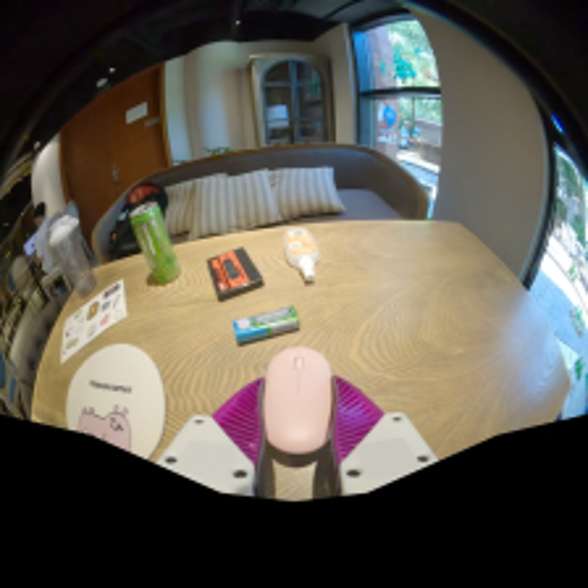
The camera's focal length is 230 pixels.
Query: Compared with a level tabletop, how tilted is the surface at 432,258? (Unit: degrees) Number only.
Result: 0
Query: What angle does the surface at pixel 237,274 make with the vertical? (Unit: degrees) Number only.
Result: 89
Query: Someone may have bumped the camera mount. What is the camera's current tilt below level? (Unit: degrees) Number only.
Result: 42
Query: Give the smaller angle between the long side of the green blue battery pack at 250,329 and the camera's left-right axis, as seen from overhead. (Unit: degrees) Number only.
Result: 16
